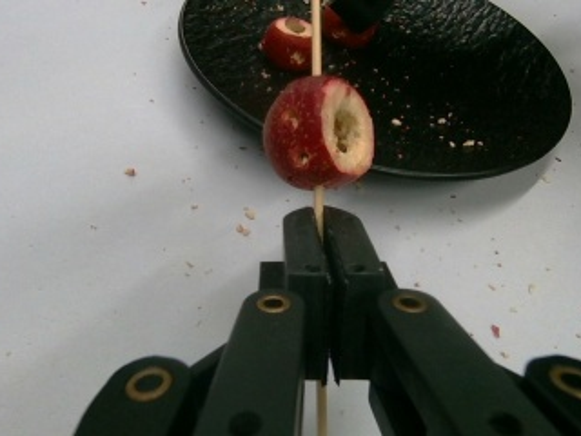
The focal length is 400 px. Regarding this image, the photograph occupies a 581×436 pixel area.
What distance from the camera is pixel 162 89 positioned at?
197 millimetres

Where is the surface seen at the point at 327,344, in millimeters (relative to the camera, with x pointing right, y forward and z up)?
(8, 82, -26)

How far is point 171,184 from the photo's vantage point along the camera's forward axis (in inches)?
6.39

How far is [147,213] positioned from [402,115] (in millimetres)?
129

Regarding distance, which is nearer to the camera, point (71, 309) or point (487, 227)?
point (71, 309)

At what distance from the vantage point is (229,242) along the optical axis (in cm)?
15.0

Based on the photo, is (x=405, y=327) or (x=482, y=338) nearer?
(x=405, y=327)

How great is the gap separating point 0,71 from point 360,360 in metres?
0.22

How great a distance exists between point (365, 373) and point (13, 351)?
0.11 meters

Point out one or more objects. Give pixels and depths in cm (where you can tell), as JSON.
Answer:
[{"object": "thin wooden skewer", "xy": [316, 195]}, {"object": "white table", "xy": [29, 182], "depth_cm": 15.3}]

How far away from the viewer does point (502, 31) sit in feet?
0.81

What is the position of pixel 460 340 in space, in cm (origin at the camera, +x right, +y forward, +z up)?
(2.6, 6.2, -1.9)

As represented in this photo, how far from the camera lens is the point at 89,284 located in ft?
0.43

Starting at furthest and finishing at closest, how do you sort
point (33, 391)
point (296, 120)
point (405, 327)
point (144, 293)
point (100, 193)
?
point (100, 193) > point (144, 293) > point (33, 391) > point (296, 120) > point (405, 327)

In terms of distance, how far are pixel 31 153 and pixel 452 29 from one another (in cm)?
24.9

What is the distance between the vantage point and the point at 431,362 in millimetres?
57

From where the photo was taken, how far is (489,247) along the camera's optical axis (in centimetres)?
16.7

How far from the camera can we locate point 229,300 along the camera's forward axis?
13.6 centimetres
